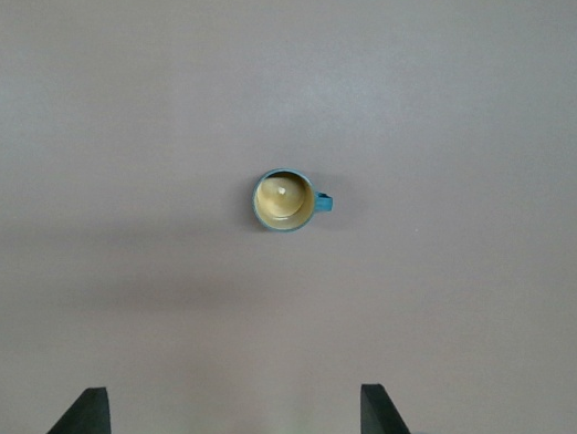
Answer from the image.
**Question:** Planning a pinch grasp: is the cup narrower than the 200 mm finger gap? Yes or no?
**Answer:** Yes.

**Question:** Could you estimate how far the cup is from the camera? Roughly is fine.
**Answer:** The depth is 637 mm.

